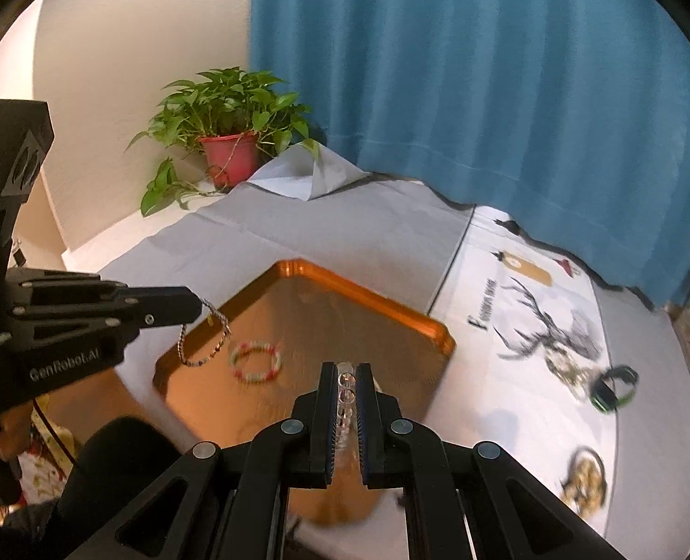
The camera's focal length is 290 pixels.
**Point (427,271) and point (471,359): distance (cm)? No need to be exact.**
17

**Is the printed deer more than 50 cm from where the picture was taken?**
Nope

